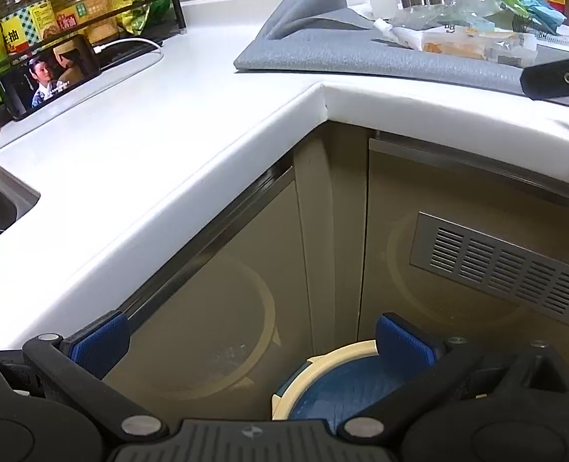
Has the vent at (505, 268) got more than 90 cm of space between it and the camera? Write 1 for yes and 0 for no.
0
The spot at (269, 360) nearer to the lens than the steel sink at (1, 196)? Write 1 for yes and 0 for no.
0
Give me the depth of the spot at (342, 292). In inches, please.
21.3 in
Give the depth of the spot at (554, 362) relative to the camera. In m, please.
0.076 m
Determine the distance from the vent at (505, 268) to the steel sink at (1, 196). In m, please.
0.515 m
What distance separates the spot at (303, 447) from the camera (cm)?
5.5 cm
